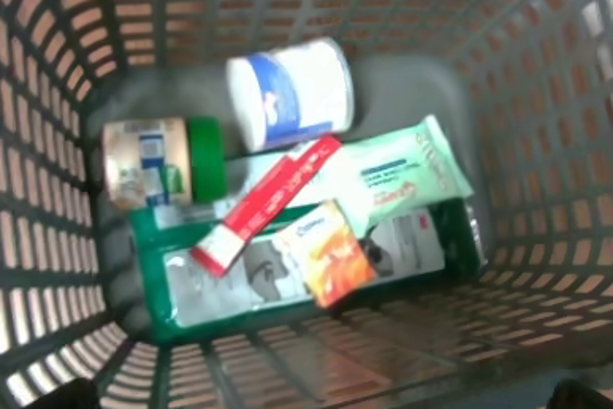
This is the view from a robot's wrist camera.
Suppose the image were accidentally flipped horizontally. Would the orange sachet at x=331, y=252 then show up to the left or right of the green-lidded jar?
left
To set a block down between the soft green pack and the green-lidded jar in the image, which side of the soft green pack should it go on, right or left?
left
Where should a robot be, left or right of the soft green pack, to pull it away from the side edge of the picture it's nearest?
left
